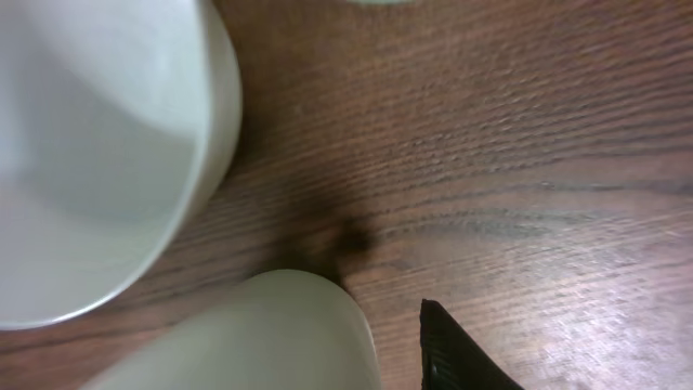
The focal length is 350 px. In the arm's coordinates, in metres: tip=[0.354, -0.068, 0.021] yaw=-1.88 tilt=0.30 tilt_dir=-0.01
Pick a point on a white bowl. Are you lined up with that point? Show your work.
White bowl: pixel (121, 85)
Going straight down, the gripper lands at: (351, 281)
Offset right in the image ≈ -0.079 m
Offset up in the image ≈ 0.068 m
Image right, in the arm's axes = (cos(yaw), sin(yaw)) = (cos(-1.88), sin(-1.88)) = (-0.304, -0.953)
Image up, in the arm's axes = (-sin(yaw), cos(yaw)) = (0.953, -0.304)
Move = offset right × image right + offset up × image up = -0.079 × (-0.304, -0.953) + 0.068 × (0.953, -0.304) = (0.089, 0.055) m
Target = tip + move = (0.354, -0.068) + (0.089, 0.055) = (0.443, -0.013) m
Distance to move = √(0.089² + 0.055²) = 0.105 m
Lined up (within 0.02 m)? 0.105 ≥ 0.02, so no
